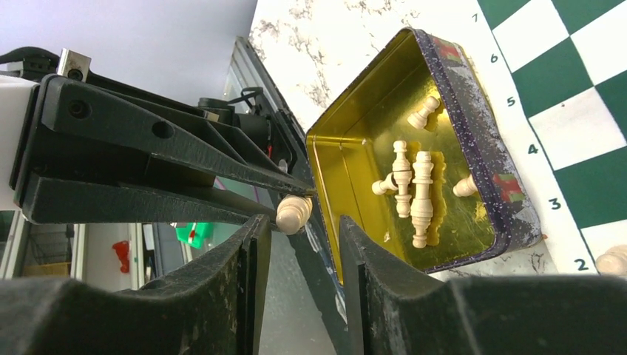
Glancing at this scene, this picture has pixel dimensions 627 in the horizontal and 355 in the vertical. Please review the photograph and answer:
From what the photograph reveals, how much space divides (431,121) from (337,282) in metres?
0.23

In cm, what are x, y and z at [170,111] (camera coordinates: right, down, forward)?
(-7.8, -3.7, 17.3)

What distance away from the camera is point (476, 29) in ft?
0.80

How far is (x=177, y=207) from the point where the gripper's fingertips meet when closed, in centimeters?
6.5

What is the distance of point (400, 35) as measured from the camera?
241 millimetres

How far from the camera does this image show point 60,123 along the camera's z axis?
130 mm

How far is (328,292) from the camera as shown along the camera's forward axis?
415 millimetres

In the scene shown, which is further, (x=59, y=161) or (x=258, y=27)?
(x=258, y=27)

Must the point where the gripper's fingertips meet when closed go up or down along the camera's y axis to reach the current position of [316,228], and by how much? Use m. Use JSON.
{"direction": "down", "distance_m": 0.049}

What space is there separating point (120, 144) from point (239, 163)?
5.4 centimetres

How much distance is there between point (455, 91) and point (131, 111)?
7.74 inches

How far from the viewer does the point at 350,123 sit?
0.35 meters

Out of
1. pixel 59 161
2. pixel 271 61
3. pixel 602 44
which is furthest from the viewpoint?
pixel 271 61

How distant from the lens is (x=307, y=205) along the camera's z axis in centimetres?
16.8

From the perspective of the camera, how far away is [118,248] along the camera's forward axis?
2258mm

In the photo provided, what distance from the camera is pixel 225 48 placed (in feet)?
2.34

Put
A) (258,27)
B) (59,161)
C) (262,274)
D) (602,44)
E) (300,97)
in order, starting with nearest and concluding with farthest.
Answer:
(262,274) < (59,161) < (602,44) < (300,97) < (258,27)

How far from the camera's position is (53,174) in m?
0.14

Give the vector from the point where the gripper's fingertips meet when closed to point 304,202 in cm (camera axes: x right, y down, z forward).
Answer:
(0.0, -0.7, 1.7)

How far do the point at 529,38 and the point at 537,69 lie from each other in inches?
0.90

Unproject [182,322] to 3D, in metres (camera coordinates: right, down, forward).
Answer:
(-0.021, 0.023, 0.051)

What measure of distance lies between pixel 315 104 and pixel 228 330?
1.287 ft

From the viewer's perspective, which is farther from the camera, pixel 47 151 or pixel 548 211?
pixel 548 211

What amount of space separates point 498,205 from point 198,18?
0.67 meters

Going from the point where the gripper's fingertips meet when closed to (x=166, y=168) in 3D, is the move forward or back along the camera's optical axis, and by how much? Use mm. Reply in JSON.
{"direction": "forward", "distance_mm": 30}

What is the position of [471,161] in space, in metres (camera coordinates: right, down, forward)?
(0.095, -0.011, 0.195)

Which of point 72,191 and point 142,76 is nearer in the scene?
point 72,191
